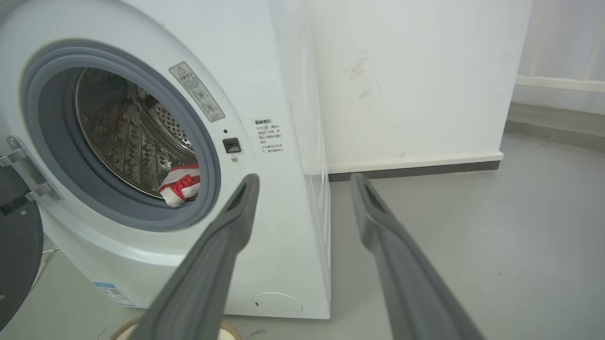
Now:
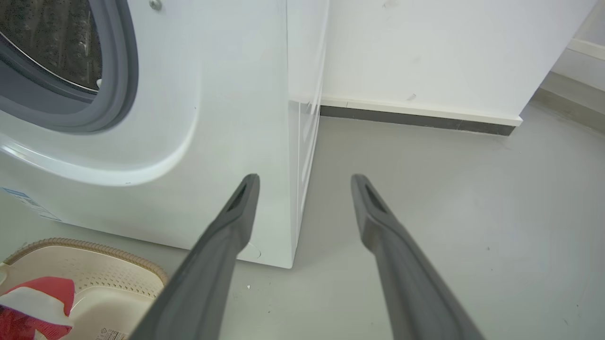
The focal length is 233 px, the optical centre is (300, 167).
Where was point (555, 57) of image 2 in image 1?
[508, 102]
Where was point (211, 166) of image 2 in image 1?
[263, 239]
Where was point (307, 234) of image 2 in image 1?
[338, 287]
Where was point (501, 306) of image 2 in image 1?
[523, 324]
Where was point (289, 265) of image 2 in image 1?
[327, 316]
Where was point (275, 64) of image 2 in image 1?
[298, 178]
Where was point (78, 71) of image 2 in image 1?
[150, 185]
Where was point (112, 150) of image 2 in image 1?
[192, 239]
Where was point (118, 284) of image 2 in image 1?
out of view
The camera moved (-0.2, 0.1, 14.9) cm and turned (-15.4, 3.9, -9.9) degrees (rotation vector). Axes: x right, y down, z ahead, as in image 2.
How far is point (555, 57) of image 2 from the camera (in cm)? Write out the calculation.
Match in image 1: (508, 102)
Lens distortion: too large to triangulate
Estimated depth ~ 60.3 cm
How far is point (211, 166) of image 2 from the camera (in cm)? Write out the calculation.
Match in image 1: (263, 239)
Lens distortion: small
Without the rotation = (263, 239) rotated by (15.4, -3.9, 9.9) degrees = (242, 167)
Disparity in x = 242 - 211 = 31 px
Pixels from centre = 242 - 300 = -58 px
Depth = (focal length * move right - pixels from centre * move ahead) / disparity = (233 * (-0.2) - (-58) * 14.9) / 31 = (-46.6 - (-864.2)) / 31 = 817.6 / 31 = 26.4 cm
